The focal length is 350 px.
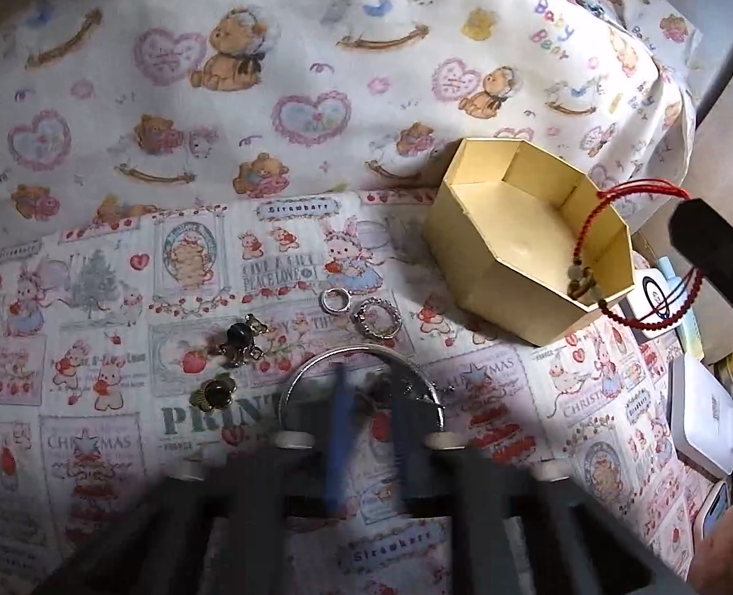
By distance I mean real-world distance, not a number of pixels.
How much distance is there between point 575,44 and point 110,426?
0.282m

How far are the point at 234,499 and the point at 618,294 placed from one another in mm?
175

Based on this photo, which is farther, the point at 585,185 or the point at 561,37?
the point at 585,185

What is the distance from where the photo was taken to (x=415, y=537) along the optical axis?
0.113m

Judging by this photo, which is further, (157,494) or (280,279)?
(280,279)

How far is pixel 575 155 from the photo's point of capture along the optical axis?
21.3cm

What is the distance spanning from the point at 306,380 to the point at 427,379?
0.172 feet

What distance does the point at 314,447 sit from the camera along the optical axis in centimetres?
7.7

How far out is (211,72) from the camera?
0.348 ft

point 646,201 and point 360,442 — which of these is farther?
point 646,201

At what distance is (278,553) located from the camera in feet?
0.150

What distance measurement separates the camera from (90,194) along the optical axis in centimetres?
13.0

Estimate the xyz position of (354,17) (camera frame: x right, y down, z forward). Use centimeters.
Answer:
(-0.4, -10.9, 10.3)

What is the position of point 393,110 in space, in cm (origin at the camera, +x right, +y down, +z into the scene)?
(1.4, -9.2, 15.3)

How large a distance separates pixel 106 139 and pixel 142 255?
60 mm

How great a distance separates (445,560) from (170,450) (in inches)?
4.62

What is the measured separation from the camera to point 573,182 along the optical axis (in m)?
0.198

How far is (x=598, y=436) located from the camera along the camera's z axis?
147 mm

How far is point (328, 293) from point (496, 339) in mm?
86

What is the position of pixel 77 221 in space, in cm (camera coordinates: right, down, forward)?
(-15.8, -4.0, 13.9)

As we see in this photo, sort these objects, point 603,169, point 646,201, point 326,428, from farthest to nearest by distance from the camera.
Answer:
point 646,201 > point 603,169 > point 326,428

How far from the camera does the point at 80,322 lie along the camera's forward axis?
0.121 meters

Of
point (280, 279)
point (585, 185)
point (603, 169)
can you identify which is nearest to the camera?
point (280, 279)
